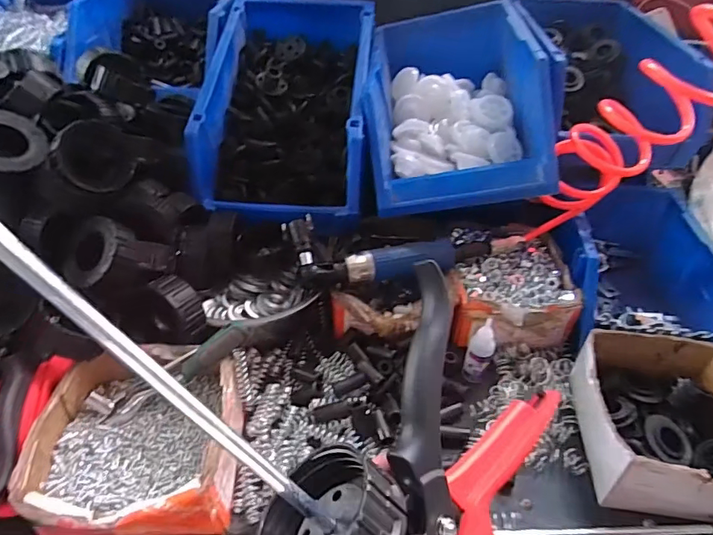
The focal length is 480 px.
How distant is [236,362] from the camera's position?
0.433 metres

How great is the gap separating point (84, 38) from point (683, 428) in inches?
32.56

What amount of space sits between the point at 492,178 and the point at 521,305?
0.141 metres

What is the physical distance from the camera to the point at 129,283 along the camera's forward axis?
0.445m

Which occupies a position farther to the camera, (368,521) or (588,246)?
(588,246)

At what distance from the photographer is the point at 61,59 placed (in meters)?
0.606

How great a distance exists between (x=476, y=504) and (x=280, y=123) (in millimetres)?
500

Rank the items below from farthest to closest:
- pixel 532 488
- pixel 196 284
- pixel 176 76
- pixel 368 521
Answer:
pixel 176 76, pixel 196 284, pixel 532 488, pixel 368 521

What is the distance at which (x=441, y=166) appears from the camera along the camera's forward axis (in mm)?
599

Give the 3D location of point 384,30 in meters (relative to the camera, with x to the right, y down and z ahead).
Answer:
(0.042, -0.355, 0.711)

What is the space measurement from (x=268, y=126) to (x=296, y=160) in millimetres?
56

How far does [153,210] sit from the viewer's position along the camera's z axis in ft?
1.530

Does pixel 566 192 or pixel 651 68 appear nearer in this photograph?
pixel 651 68

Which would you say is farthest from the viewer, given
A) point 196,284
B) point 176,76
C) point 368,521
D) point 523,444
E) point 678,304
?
point 176,76

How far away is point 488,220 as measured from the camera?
62.8 centimetres

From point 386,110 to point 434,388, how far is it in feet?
1.459

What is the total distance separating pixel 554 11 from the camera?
2.594 feet

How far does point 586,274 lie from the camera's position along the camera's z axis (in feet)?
1.686

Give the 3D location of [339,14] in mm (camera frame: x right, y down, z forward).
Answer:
(-24, -369, 691)

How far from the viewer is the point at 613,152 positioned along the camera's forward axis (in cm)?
53.9

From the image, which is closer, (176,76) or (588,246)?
(588,246)

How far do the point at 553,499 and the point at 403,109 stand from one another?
490 millimetres

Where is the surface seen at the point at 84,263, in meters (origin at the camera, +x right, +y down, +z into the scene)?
(-0.248, -0.003, 0.431)
